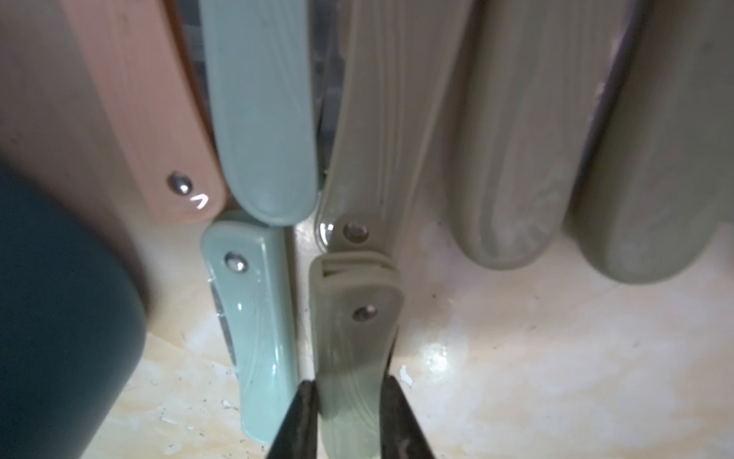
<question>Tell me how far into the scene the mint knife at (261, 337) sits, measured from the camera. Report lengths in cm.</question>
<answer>9.4</answer>
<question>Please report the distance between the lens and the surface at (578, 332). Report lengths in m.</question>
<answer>0.093</answer>
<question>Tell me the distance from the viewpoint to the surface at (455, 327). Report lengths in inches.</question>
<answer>3.8</answer>
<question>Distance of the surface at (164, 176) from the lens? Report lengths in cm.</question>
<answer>6.9</answer>
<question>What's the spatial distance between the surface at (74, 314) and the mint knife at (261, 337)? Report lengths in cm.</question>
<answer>4.7</answer>
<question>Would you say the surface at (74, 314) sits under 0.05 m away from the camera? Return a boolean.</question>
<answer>false</answer>
